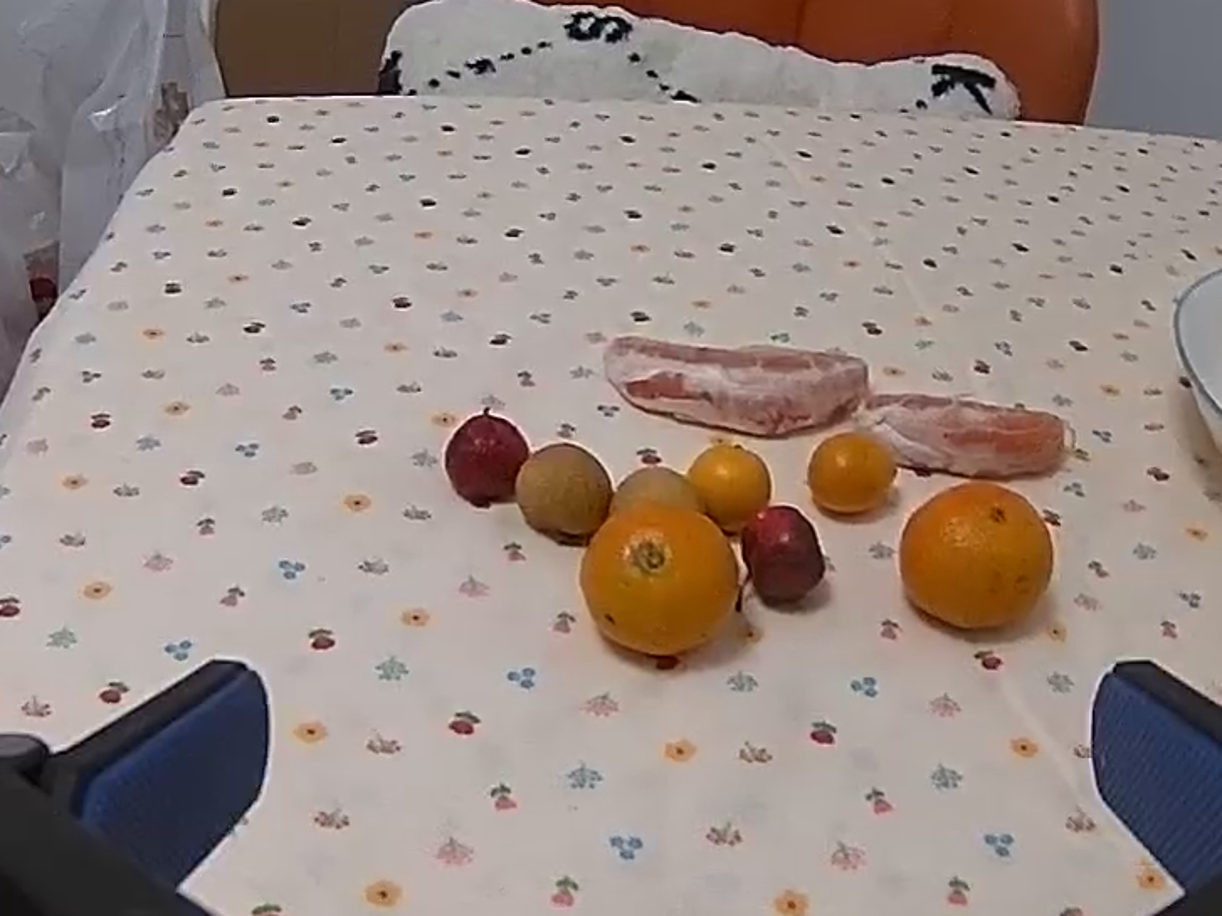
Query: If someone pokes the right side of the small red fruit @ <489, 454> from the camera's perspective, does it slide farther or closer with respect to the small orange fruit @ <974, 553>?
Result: Farther
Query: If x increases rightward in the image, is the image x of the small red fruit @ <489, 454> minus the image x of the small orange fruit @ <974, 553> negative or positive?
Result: Negative
